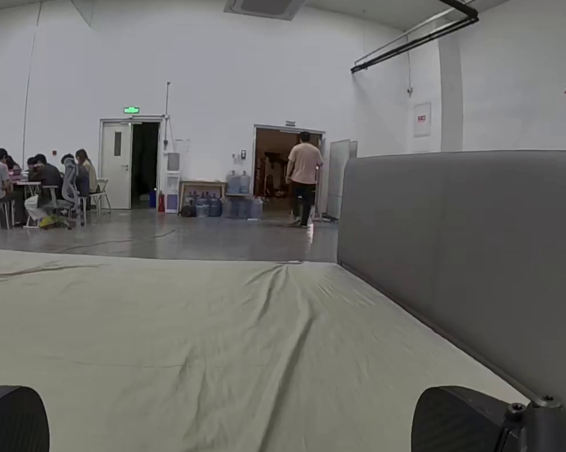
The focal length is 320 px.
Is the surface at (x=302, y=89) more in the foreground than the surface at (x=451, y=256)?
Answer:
No.
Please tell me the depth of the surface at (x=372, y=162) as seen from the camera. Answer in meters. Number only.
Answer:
1.25
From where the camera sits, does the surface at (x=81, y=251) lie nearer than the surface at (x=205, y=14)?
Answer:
Yes.
